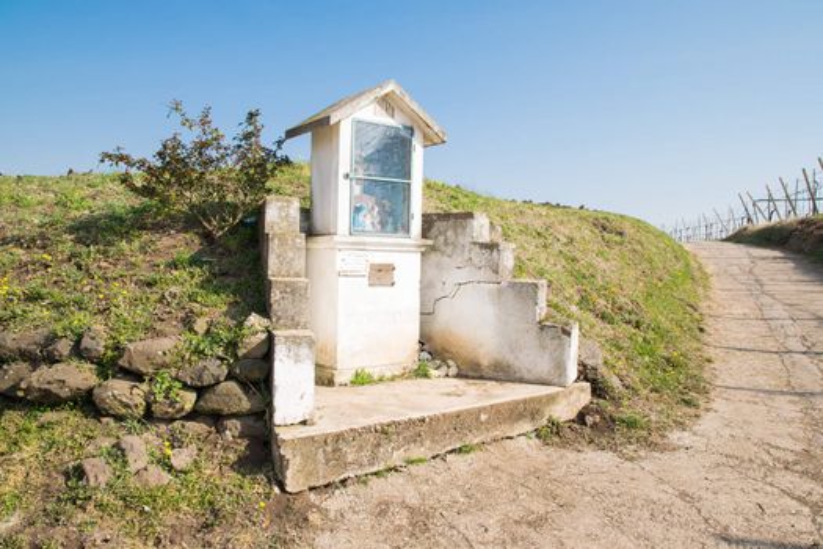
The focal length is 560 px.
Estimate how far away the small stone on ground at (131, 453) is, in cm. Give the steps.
Endpoints: (126, 435), (142, 469)
Real size ~ 28.4 cm
Apparent size = sqrt((142 - 126)**2 + (469 - 435)**2) = 38 px
Distance = focal length * real size / apparent size = 560 * 28.4 / 38 = 418.5 cm
